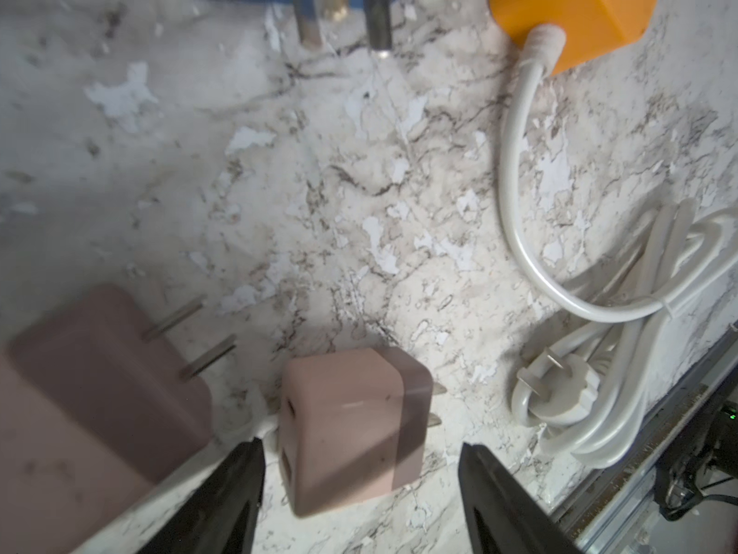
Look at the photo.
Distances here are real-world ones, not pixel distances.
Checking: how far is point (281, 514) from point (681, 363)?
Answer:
About 35.9 cm apart.
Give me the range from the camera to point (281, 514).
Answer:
Estimated at 11.5 cm.
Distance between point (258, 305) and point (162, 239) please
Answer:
That's roughly 3.1 cm.
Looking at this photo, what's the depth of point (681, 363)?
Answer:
That's 28.8 cm.
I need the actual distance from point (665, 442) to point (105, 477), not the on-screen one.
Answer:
It comes to 42.2 cm.
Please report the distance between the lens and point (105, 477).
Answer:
Approximately 6.2 cm.
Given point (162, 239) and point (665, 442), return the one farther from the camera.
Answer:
Point (665, 442) is deeper.
